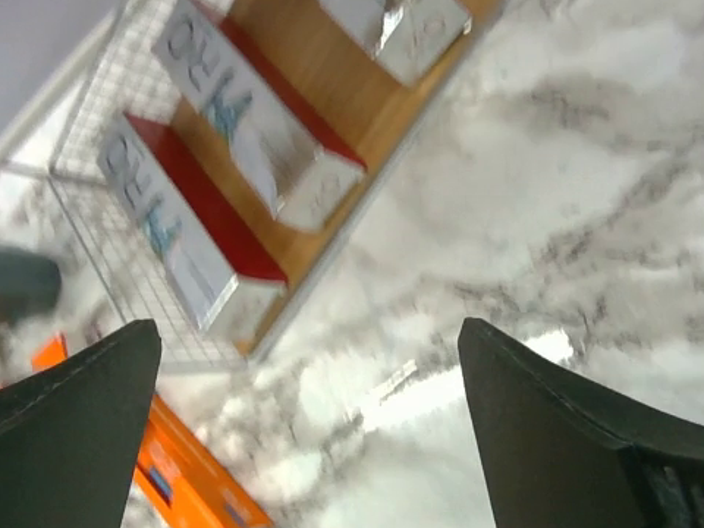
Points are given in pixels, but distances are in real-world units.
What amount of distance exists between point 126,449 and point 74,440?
27mm

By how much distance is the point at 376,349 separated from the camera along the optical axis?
1.077 feet

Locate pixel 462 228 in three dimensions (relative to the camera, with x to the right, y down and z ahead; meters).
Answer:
(0.057, -0.019, 0.303)

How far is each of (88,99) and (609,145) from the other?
0.476m

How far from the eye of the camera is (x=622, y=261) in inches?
10.10

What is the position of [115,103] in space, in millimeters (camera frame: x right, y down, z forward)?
(-217, -147, 514)

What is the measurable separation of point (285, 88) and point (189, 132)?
0.370ft

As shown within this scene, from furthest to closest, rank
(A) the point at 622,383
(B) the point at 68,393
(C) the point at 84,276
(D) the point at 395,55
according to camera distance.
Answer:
(C) the point at 84,276
(D) the point at 395,55
(A) the point at 622,383
(B) the point at 68,393

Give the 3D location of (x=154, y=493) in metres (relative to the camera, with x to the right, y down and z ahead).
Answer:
(-0.133, 0.155, 0.383)

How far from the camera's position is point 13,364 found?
1.942ft

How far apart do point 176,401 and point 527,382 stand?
0.375 metres

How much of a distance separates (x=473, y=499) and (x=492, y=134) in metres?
0.184

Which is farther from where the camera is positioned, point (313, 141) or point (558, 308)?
point (313, 141)

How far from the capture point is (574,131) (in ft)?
0.895

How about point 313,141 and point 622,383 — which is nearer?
point 622,383

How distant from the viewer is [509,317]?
0.933 ft

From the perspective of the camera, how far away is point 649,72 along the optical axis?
256 mm

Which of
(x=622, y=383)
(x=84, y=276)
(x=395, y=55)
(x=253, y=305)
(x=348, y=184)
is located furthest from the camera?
(x=84, y=276)

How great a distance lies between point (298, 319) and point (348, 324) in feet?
0.129

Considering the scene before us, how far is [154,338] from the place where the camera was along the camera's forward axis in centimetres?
14.6

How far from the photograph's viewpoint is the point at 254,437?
379 mm

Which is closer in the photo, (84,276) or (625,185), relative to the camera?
(625,185)

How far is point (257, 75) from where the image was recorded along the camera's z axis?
0.328 metres
